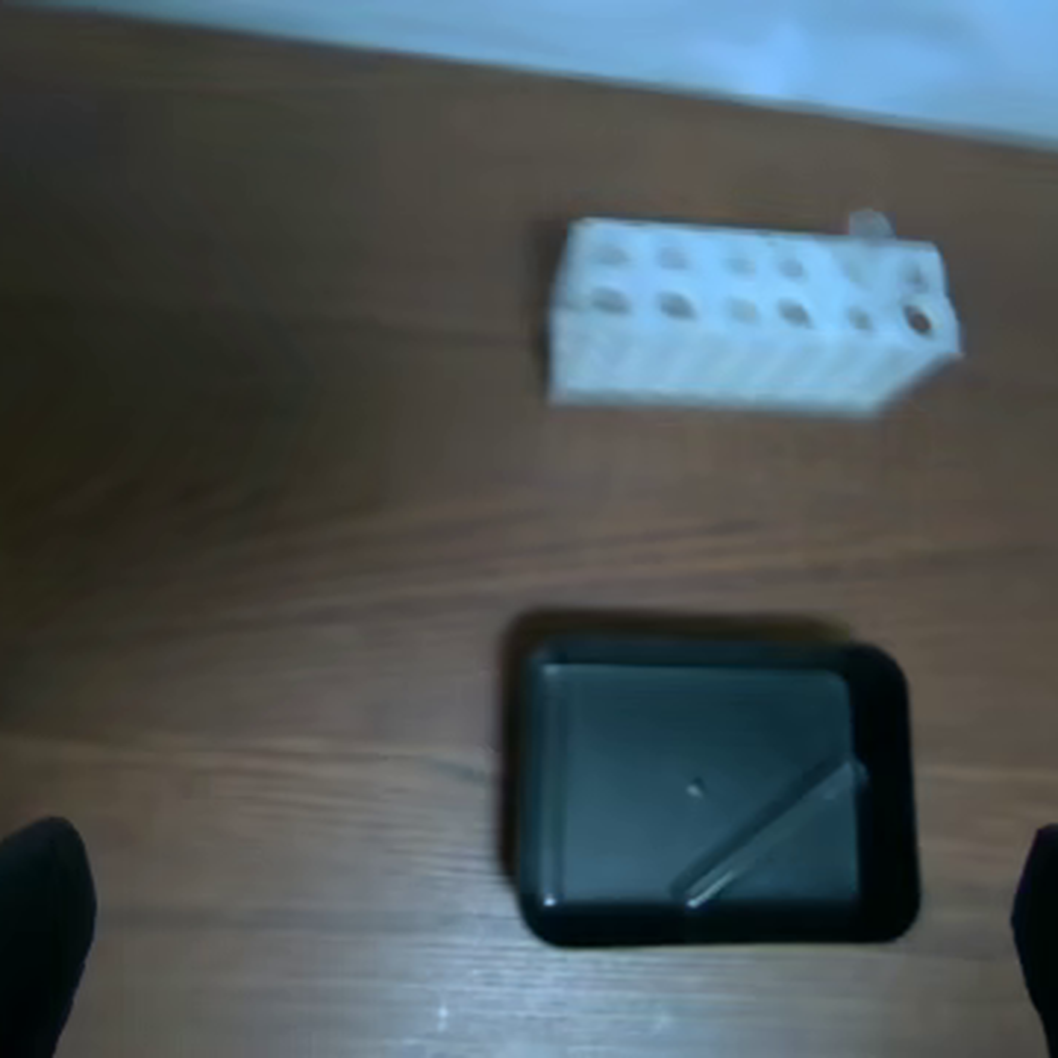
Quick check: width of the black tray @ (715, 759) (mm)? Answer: about 190mm
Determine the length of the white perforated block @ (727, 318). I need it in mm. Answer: about 192mm
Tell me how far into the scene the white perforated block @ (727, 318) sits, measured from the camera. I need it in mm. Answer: about 439mm
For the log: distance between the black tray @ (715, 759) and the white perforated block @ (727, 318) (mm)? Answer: about 212mm
